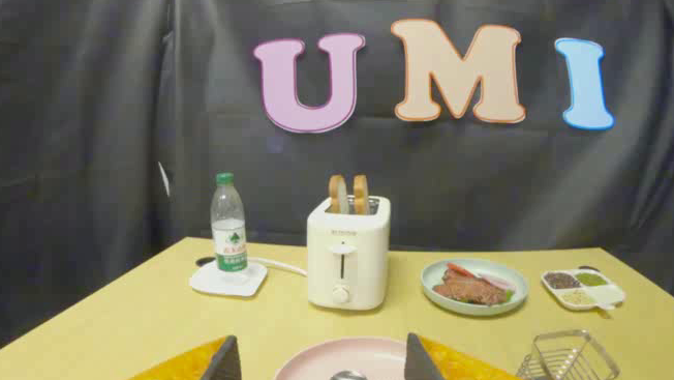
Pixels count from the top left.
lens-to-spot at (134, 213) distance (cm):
84.3
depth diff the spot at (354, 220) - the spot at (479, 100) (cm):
-30.9
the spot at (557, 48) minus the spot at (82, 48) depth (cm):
11.0
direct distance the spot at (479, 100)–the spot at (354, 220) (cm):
56.2
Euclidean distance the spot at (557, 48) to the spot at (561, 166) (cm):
39.3
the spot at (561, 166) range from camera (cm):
77.3
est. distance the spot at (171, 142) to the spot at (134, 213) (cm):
25.8
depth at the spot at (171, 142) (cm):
89.1
